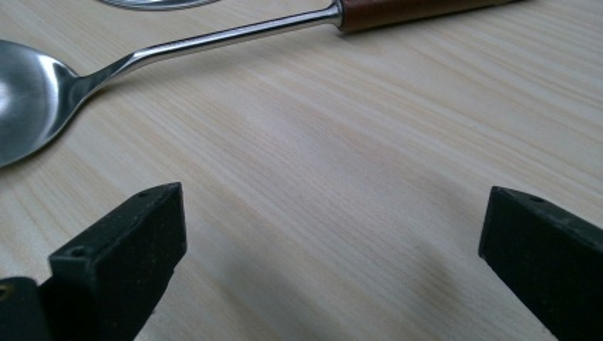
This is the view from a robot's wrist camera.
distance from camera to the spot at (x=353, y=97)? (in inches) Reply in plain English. From the lens, the spot at (x=353, y=97) is about 5.7 inches away.
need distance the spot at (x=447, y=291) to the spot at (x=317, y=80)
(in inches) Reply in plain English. As the crow flies, the spot at (x=447, y=291) to the spot at (x=317, y=80) is 4.2 inches.
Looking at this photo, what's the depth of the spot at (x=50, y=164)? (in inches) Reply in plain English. The spot at (x=50, y=164) has a depth from the camera of 5.2 inches.
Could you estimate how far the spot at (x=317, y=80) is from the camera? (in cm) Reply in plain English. Measured from the camera, the spot at (x=317, y=80) is 15.1 centimeters away.
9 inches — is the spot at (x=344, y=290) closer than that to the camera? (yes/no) yes
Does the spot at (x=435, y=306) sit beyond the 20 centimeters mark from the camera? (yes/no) no
